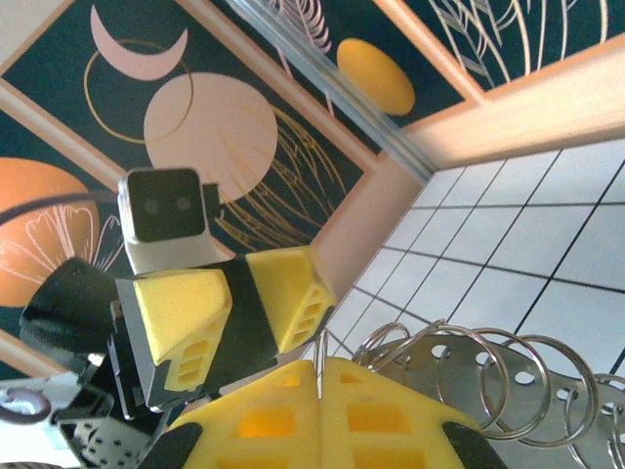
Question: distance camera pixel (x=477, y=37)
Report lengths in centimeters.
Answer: approximately 49.8 cm

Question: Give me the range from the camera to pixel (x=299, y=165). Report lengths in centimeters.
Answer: approximately 80.2 cm

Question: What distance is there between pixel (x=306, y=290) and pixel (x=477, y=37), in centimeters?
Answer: approximately 48.2 cm

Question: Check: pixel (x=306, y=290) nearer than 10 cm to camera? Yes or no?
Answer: no

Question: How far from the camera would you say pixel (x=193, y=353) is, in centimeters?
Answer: approximately 14.8 cm

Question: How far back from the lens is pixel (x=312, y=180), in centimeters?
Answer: approximately 81.0 cm

